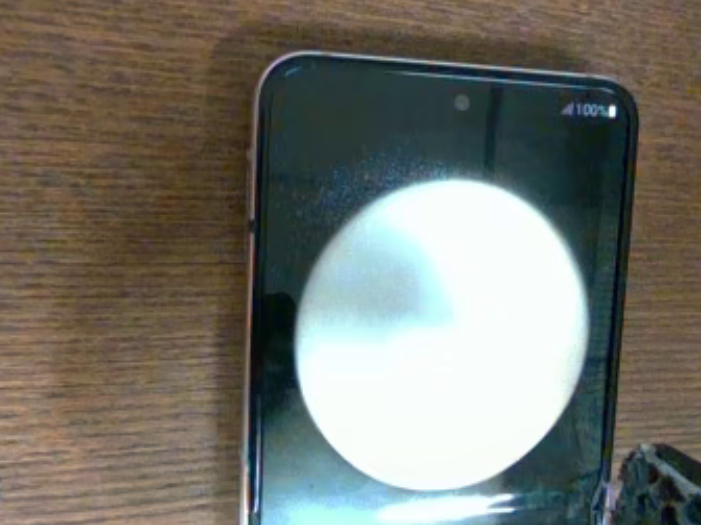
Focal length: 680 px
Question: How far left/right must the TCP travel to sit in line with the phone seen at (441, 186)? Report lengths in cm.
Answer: 2.2 to the right

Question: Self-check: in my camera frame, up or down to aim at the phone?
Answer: up

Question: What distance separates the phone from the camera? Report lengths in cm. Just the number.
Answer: 11.9

